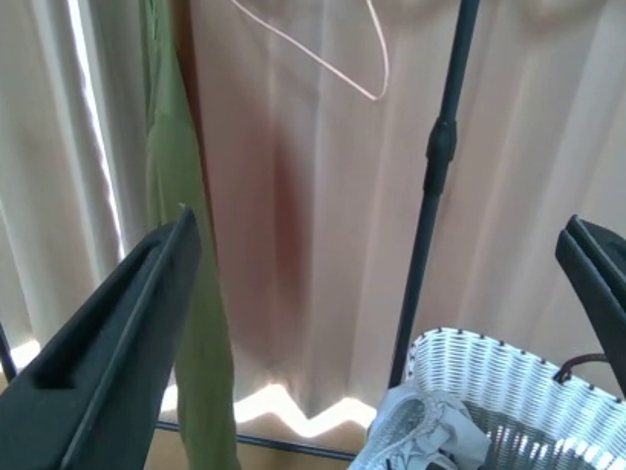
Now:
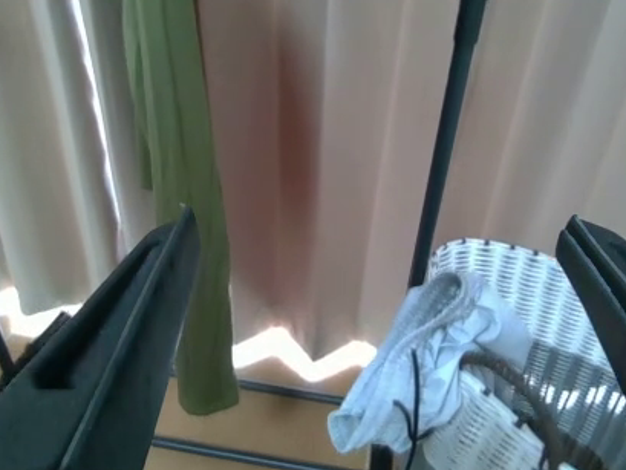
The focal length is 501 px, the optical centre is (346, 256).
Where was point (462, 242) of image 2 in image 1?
[439, 331]
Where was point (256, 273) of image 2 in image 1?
[256, 338]
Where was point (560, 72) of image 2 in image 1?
[528, 182]
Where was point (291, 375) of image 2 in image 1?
[288, 431]
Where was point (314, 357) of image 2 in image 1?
[309, 415]
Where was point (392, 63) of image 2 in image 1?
[379, 174]
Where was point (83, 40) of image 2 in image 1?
[101, 150]
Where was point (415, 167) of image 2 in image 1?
[400, 256]
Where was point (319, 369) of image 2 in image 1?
[313, 426]
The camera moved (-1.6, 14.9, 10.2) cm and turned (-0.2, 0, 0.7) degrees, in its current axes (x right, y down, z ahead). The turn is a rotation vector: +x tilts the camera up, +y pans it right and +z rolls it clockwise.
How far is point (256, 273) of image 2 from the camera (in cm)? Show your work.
Same point in image 1: (256, 338)
Lens distortion: small
Corrected for the turn = (256, 338) rotated by (0.2, 0, -0.7) degrees = (257, 337)
Shift in y = 337 - 273 = 64 px
Pixels from centre = 337 - 256 = 81 px
Depth = (focal length × move down - pixels from centre × move ahead) / shift = (501 × 14.9 - 81 × 10.2) / 64 = (7464.9 - 826.2) / 64 = 6638.7 / 64 = 103.7 cm
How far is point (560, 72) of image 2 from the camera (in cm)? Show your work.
Same point in image 1: (528, 182)
Lens distortion: small
Corrected for the turn = (528, 182) rotated by (0.2, 0, -0.7) degrees = (527, 178)
Shift in y = 178 - 72 = 106 px
Pixels from centre = 178 - 256 = -78 px
Depth = (focal length × move down - pixels from centre × move ahead) / shift = (501 × 14.9 - (-78) × 10.2) / 106 = (7464.9 - (-795.6)) / 106 = 8260.5 / 106 = 77.9 cm
